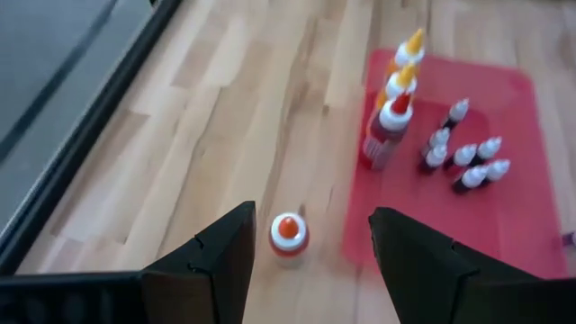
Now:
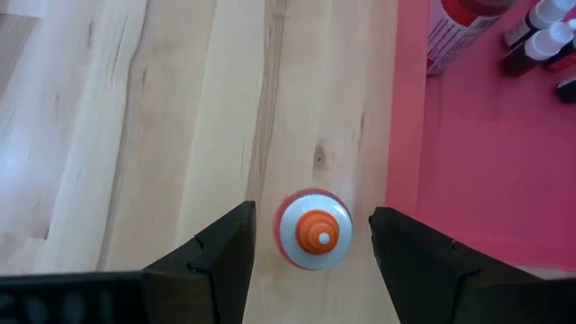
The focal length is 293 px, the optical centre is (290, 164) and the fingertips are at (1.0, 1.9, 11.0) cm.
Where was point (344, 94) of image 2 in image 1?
[321, 176]
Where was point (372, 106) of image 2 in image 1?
[338, 186]
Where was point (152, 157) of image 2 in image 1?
[198, 202]
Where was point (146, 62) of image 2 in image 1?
[205, 146]
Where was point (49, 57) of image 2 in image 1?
[150, 137]
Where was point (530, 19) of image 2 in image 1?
[429, 142]
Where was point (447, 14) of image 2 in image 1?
[372, 136]
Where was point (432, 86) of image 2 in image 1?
[375, 176]
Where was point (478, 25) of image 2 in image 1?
[388, 144]
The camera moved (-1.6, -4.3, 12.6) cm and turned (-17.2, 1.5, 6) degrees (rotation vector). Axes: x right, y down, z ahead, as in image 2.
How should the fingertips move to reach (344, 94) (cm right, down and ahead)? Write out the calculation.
Match in image 1: (321, 176)
Lens distortion: small
Without the rotation = (321, 176) rotated by (17.2, -1.5, -6) degrees = (311, 83)
Shift in x = 311 - 344 = -33 px
Pixels from centre = 311 - 290 = 21 px
Depth = (focal length * move right - pixels from centre * move ahead) / shift = (293 * (-1.6) - 21 * 12.6) / (-33) = (-468.8 - 264.6) / (-33) = -733.4 / (-33) = 22.2 cm
Right of the camera = (x - centre x) * depth / focal length = (344 - 290) * 22.2 / 293 = 4.1 cm
Down from the camera = (y - centre y) * depth / focal length = (94 - 164) * 22.2 / 293 = -5.3 cm
From the fingertips = (right, down, depth) - fingertips = (4.1, -5.3, 22.2) - (1.0, 1.9, 11.0) = (3.1, -7.2, 11.2) cm
Is that point where the fingertips would close? no
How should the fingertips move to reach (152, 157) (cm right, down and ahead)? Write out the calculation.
Match in image 1: (198, 202)
Lens distortion: small
Without the rotation = (198, 202) rotated by (17.2, -1.5, -6) degrees = (189, 123)
Shift in x = 189 - 152 = 37 px
Pixels from centre = 189 - 290 = -101 px
Depth = (focal length * move right - pixels from centre * move ahead) / shift = (293 * (-1.6) - (-101) * 12.6) / 37 = (-468.8 - (-1272.6)) / 37 = 803.8 / 37 = 21.7 cm
Right of the camera ~ -10.3 cm
Down from the camera ~ -0.6 cm
From the fingertips = (right, down, depth) - fingertips = (-10.3, -0.6, 21.7) - (1.0, 1.9, 11.0) = (-11.3, -2.5, 10.7) cm
Is that point where the fingertips would close? no
